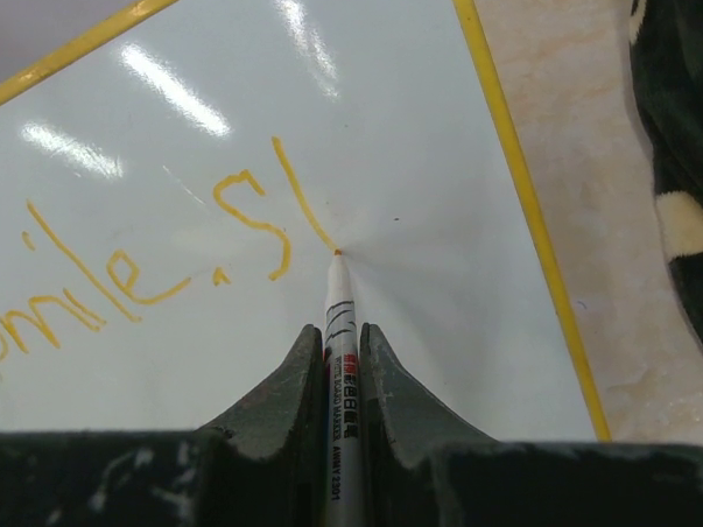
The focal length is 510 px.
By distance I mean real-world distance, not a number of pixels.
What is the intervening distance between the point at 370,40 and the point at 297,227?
0.074 m

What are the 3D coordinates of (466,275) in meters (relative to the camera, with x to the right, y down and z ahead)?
(0.046, 0.005, 0.199)

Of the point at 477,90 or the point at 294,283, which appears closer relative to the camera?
the point at 477,90

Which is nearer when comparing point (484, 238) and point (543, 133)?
point (484, 238)

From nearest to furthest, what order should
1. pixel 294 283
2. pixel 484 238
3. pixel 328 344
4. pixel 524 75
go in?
pixel 328 344 → pixel 484 238 → pixel 294 283 → pixel 524 75

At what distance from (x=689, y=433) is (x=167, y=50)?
31.0 cm

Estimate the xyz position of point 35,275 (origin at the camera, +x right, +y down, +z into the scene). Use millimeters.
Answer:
(-144, 6, 231)

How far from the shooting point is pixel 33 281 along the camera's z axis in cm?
23.2

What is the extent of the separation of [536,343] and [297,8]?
157 mm

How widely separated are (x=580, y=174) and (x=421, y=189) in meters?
0.210

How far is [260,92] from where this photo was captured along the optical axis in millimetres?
177

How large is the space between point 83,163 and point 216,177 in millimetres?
55

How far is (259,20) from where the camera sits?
166mm

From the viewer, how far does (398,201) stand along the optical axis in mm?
189

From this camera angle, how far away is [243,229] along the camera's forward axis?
0.670ft

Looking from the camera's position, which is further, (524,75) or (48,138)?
(524,75)

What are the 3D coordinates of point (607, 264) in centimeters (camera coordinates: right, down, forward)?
(16.3, 0.0, 31.5)

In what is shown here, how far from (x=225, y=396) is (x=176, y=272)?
71mm

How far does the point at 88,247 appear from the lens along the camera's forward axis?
21.9cm

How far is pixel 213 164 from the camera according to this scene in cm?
19.3

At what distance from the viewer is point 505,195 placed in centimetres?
18.1

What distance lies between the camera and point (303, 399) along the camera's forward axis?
0.291 ft

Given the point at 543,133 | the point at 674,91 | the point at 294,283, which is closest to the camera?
the point at 294,283
